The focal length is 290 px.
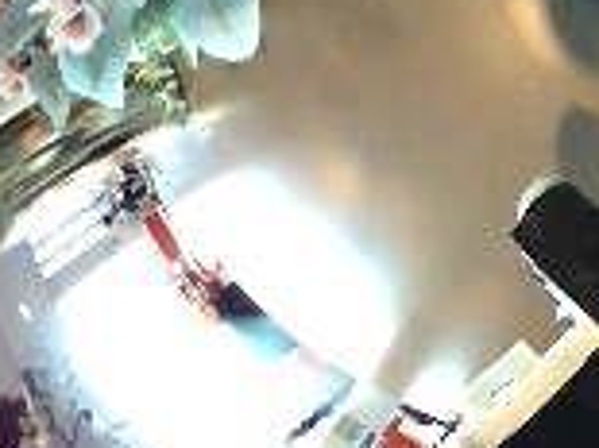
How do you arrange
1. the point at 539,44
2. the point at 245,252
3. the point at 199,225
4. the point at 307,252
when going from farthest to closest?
the point at 199,225, the point at 245,252, the point at 307,252, the point at 539,44

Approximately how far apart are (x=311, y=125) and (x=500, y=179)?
0.373 ft

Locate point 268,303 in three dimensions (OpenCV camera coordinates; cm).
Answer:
(-5.6, 13.3, 51.3)

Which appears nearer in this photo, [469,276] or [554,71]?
[554,71]

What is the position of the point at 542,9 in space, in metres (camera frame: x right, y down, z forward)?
(0.069, -0.067, 0.053)

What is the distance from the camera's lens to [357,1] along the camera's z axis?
104mm

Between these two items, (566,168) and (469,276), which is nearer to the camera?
(566,168)

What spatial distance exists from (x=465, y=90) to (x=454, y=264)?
0.318 ft

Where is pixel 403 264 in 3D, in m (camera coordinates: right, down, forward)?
(0.065, 0.027, 0.181)

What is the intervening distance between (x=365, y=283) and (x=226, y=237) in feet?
0.923

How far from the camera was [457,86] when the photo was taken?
9.2cm

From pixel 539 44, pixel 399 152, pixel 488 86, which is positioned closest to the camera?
pixel 539 44

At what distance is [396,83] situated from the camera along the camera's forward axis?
113mm

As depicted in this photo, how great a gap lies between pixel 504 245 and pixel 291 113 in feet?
0.478

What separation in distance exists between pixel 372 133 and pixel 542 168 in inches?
3.26

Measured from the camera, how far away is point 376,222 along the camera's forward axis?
17.7cm

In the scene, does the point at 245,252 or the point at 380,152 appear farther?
the point at 245,252

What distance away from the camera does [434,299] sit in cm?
17.7

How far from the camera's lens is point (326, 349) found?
450 millimetres

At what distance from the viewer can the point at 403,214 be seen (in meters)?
0.154

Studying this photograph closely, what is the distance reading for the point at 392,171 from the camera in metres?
0.143

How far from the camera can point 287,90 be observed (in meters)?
0.172

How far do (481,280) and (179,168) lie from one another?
43.8 cm
